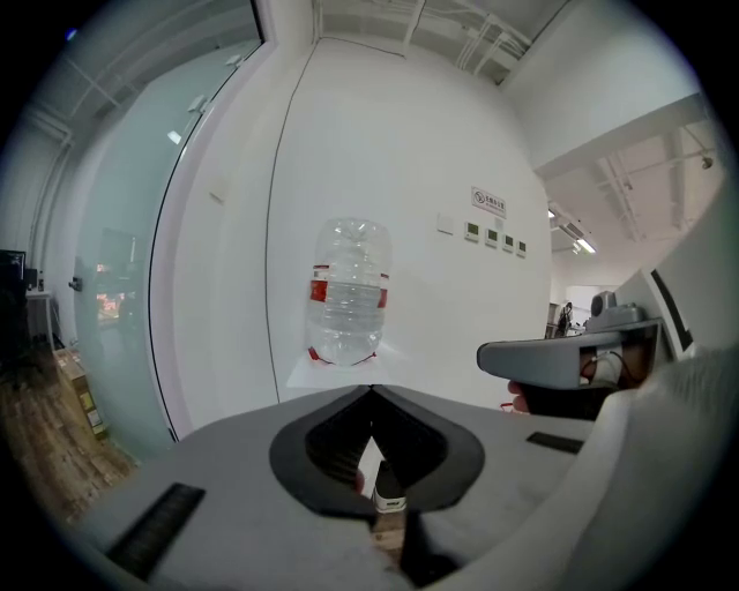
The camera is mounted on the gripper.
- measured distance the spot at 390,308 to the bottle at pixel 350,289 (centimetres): 32.0
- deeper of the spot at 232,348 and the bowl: no bowl visible
